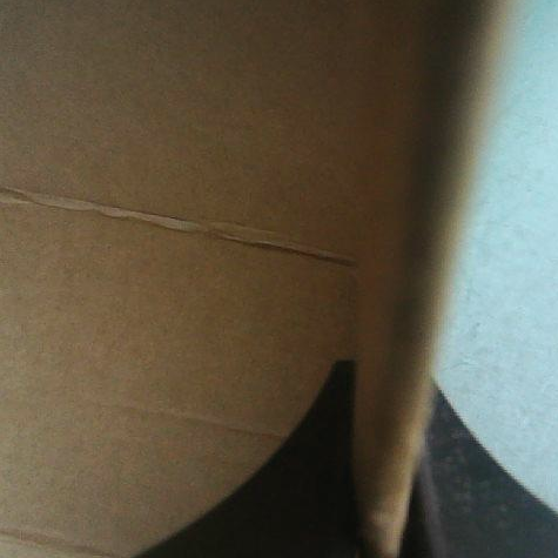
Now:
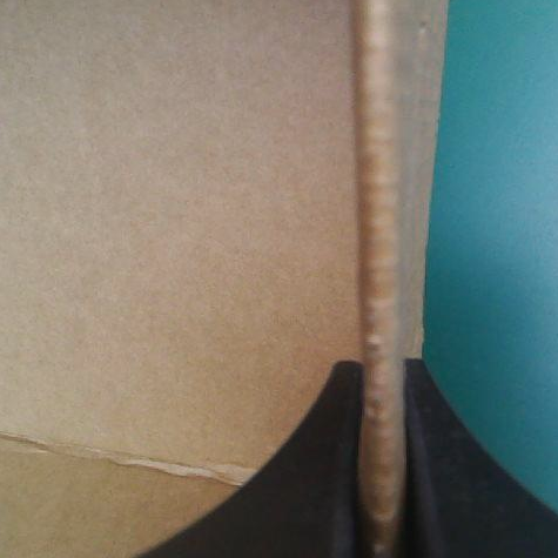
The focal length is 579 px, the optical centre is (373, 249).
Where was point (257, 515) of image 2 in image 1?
on the gripper
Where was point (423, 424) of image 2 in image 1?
on the gripper
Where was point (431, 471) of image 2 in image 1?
on the gripper
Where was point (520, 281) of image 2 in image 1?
out of view
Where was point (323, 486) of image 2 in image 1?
on the gripper
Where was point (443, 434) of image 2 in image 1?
on the gripper
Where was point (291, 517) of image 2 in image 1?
on the gripper
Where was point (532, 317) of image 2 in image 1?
out of view
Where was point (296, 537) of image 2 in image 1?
on the gripper
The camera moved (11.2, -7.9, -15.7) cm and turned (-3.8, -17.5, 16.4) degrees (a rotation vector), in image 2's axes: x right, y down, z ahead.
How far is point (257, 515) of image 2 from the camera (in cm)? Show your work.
Same point in image 1: it moves with the camera, so can't triangulate
Estimated depth ≈ 6.7 cm
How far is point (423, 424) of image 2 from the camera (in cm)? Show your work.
Same point in image 1: it moves with the camera, so can't triangulate
Estimated depth ≈ 9.2 cm
